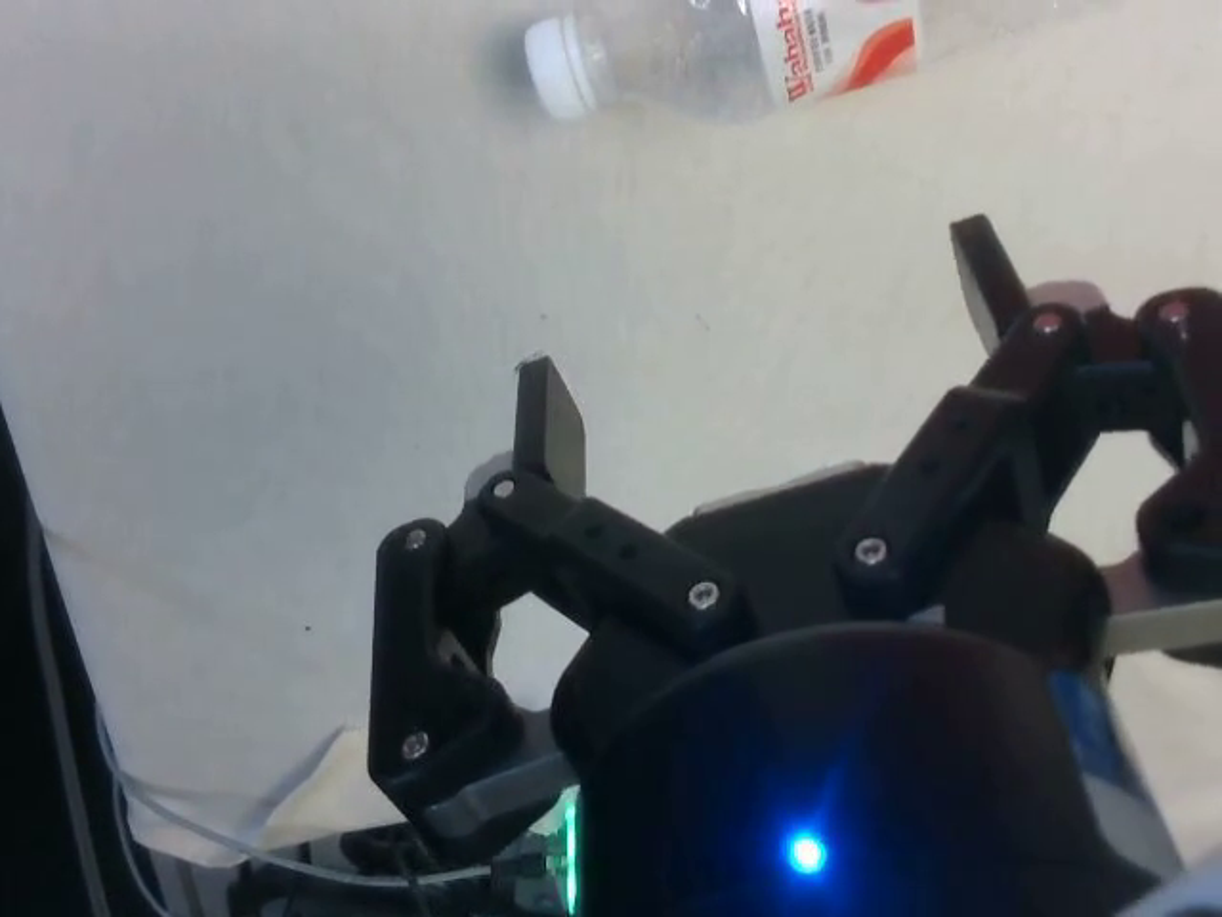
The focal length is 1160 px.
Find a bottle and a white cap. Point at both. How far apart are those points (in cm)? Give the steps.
Bottle: at (715, 58), depth ≈ 36.2 cm
White cap: at (554, 46), depth ≈ 37.7 cm
Difference across the image ≈ 5.1 cm
Depth difference = 37.7 - 36.2 = 1.5 cm
Distance = √(difference across the image² + depth difference²) = √(5.1² + 1.5²) = 5.3 cm
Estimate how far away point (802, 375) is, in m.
0.517
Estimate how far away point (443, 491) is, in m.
0.560
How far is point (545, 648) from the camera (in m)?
0.638
